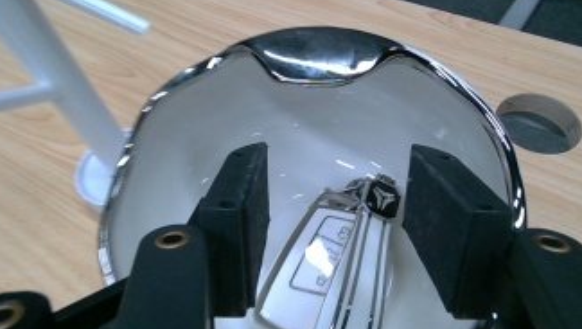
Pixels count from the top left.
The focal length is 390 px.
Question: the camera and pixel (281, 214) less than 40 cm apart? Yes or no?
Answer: Yes.

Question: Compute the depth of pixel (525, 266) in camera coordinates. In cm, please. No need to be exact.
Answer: 6 cm.

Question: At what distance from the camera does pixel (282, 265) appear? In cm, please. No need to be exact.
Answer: 16 cm.

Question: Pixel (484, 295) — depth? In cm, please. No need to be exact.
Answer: 8 cm.

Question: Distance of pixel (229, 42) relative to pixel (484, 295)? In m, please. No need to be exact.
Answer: 0.28 m.

